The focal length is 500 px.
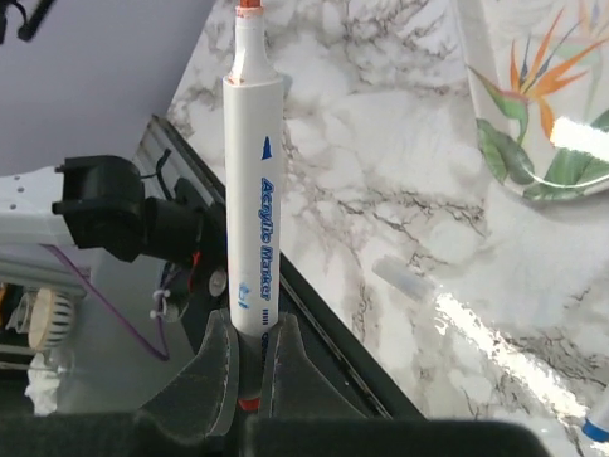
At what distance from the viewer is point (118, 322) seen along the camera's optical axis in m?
0.666

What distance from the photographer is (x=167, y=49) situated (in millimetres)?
714

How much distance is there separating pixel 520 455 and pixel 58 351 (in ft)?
2.989

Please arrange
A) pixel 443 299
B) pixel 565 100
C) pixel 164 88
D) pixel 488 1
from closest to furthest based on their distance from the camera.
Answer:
pixel 565 100 → pixel 443 299 → pixel 488 1 → pixel 164 88

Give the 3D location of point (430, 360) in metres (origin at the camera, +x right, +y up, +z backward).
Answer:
(0.076, -0.079, -0.295)

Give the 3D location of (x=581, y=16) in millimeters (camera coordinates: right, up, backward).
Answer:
(148, 113, -276)

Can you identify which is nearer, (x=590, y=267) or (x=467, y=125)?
(x=590, y=267)

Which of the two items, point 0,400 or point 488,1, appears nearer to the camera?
point 488,1

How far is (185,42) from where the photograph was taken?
0.720 metres

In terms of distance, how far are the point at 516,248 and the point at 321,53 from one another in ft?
0.889

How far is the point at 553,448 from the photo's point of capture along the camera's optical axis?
0.234 m

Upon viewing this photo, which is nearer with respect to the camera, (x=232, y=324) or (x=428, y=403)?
(x=232, y=324)

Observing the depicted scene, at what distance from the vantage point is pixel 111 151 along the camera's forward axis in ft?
2.464

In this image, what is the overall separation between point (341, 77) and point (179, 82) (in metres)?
0.399

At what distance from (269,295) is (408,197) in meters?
0.236

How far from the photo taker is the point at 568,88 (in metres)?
0.272

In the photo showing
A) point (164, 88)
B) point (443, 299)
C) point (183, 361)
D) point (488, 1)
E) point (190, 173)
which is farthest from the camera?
point (164, 88)

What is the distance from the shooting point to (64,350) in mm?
804

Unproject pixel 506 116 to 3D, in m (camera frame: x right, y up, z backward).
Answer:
(0.117, 0.065, -0.296)

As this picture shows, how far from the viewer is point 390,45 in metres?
0.393

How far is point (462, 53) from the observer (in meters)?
0.338

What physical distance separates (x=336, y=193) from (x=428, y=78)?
0.107m

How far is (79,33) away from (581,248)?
2.133ft
